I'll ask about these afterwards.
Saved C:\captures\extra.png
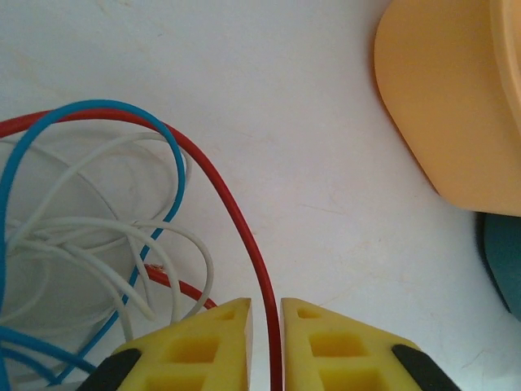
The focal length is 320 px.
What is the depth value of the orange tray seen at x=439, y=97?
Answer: 5.6 inches.
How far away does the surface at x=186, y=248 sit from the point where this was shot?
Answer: 4.5 inches.
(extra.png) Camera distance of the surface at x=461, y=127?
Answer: 5.7 inches.
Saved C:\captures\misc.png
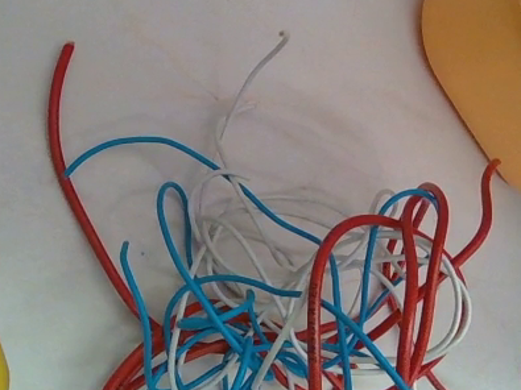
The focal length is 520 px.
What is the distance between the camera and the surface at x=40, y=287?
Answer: 6.1 inches.
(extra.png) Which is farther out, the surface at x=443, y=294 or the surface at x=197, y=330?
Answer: The surface at x=443, y=294.
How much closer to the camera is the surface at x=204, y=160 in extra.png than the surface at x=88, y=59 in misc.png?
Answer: 2.1 inches.
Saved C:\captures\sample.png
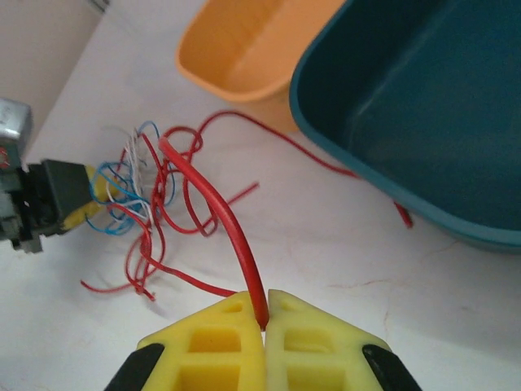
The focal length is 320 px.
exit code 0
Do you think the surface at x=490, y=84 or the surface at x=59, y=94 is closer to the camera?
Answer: The surface at x=490, y=84.
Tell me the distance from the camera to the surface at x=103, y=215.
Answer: 14.4 inches.
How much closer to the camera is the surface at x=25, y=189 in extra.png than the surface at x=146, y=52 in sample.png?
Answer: 15.4 inches.
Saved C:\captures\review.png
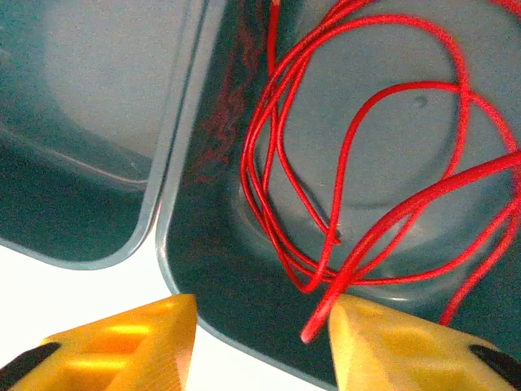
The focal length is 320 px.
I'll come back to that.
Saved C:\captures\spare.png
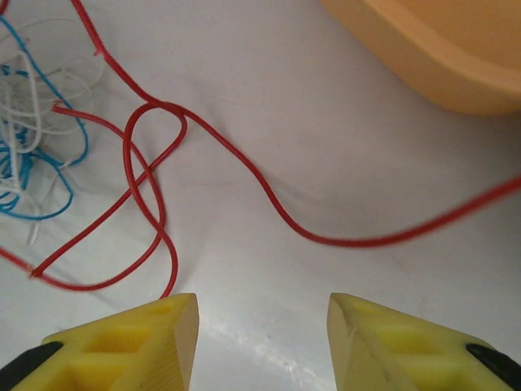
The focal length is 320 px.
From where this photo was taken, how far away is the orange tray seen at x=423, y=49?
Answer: 3.4 inches.
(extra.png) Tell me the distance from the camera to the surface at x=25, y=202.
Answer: 3.5 inches.
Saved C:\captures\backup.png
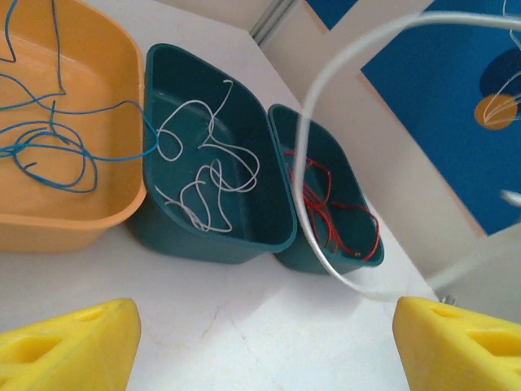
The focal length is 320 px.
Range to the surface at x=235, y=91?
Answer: 16.5 inches.
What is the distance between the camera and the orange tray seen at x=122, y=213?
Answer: 8.2 inches.
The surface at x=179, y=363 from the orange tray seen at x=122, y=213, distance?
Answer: 4.9 inches.
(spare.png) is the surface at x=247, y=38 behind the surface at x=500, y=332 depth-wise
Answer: Yes.
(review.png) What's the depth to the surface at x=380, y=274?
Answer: 7.2 inches.
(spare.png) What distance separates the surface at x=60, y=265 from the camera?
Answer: 7.9 inches.
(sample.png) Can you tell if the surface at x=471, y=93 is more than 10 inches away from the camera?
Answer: No.
